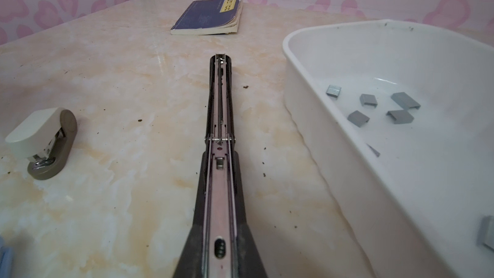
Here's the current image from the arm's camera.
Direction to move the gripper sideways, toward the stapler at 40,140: left.
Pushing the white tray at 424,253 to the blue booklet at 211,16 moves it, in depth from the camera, farther
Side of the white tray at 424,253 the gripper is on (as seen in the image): left
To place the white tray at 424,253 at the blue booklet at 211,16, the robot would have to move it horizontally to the left in the image.
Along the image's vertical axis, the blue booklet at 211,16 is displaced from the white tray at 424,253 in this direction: up.
